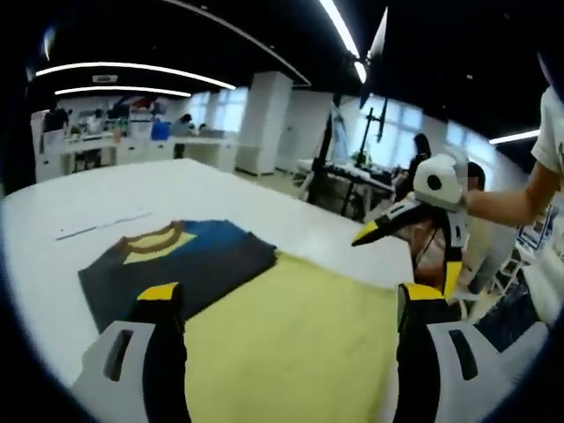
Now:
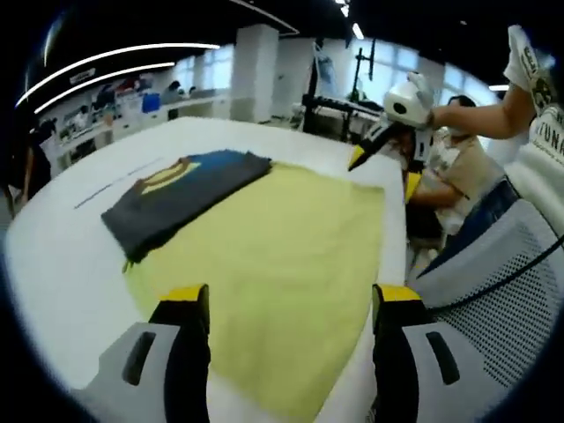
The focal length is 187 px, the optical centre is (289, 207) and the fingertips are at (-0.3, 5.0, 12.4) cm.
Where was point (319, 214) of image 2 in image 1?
[327, 332]
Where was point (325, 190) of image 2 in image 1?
[335, 296]
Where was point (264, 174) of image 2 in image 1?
[267, 267]
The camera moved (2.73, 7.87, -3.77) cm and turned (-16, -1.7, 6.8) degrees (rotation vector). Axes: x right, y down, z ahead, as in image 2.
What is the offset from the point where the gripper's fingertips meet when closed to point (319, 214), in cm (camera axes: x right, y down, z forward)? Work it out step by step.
In image 1: (327, 332)
Lens distortion: too large to triangulate
Estimated depth: about 26.4 cm
Right of the camera = (x - centre x) * depth / focal length = (319 - 289) * 26.4 / 187 = 4.2 cm
Down from the camera = (y - centre y) * depth / focal length = (214 - 207) * 26.4 / 187 = 1.0 cm
Offset = (right, down, depth) - fingertips = (4.2, 1.0, 26.4) - (-0.3, 5.0, 12.4) = (4.5, -4.0, 14.0) cm
Would the fingertips close on that exact spot? no
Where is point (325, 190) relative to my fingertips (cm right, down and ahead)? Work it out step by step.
In image 1: (335, 296)
Lens distortion: too large to triangulate
Estimated depth: about 32.0 cm
Right of the camera = (x - centre x) * depth / focal length = (325 - 289) * 32.0 / 187 = 6.2 cm
Down from the camera = (y - centre y) * depth / focal length = (190 - 207) * 32.0 / 187 = -2.9 cm
Offset = (right, down, depth) - fingertips = (6.2, -2.9, 32.0) - (-0.3, 5.0, 12.4) = (6.5, -7.9, 19.6) cm
Would the fingertips close on that exact spot? no
